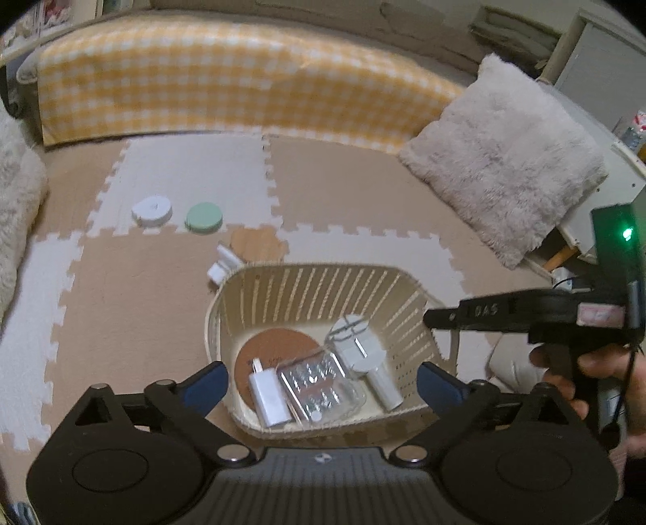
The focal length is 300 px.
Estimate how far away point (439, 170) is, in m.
0.558
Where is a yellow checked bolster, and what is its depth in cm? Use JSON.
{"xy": [210, 93], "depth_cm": 44.3}
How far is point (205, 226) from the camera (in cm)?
36.6
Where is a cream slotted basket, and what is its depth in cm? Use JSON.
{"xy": [250, 295], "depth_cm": 26.8}
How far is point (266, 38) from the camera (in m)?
0.381
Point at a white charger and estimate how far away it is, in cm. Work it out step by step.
Position in the image: (268, 394)
Endpoints: (252, 397), (281, 387)
Size in pixels = √((281 - 252)² + (397 - 387)²) = 31 px
Physical size ≈ 2.5 cm
Depth = focal length × physical size / size in pixels = 300 × 2.5 / 31 = 24.2 cm
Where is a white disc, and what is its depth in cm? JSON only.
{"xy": [152, 209], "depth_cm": 35.6}
